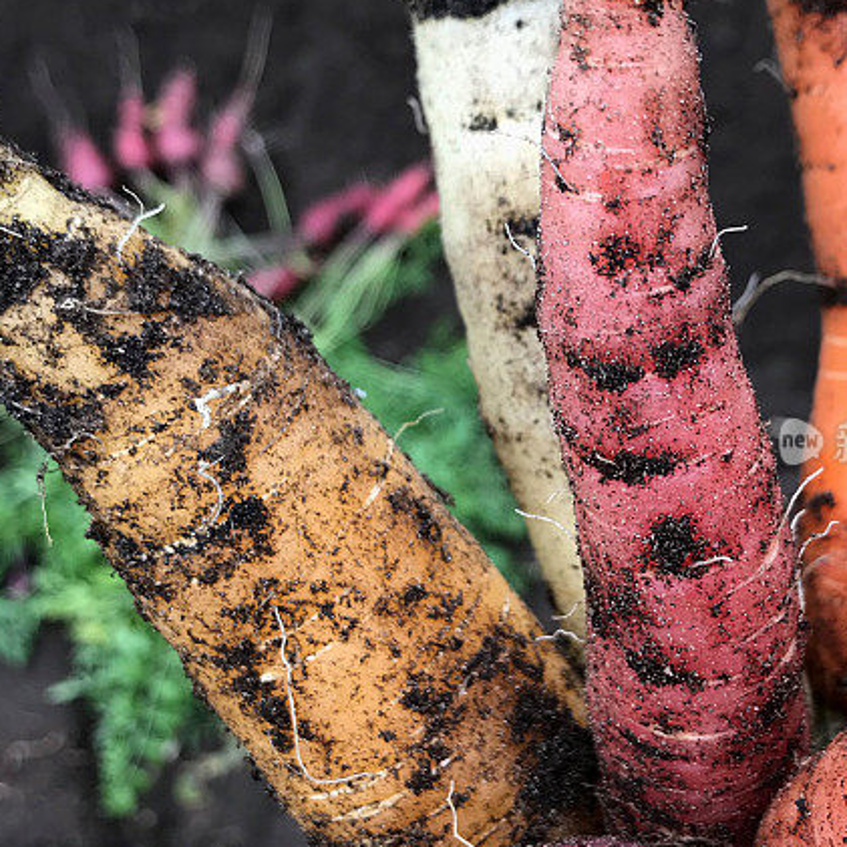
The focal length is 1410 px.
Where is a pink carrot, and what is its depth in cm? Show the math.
Pixel: (178, 119)
Opposite edges: (176, 165), (180, 67)
Apparent span = √((180 − 176)² + (165 − 67)²) = 98 px
Physical span ≈ 5.0 cm
Distance from the camera = focal length × physical span / apparent span = 1410 × 5.0 / 98 = 71.9 cm
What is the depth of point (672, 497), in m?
0.318
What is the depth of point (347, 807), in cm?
34.8
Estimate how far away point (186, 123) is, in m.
0.726
